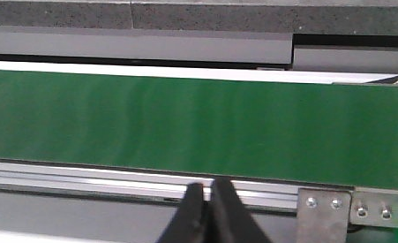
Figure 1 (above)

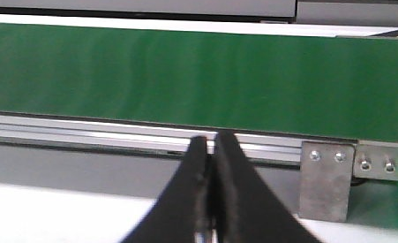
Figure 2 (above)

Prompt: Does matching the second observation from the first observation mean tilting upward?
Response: no

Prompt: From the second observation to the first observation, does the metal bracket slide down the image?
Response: yes

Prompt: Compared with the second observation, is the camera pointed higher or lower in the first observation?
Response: higher

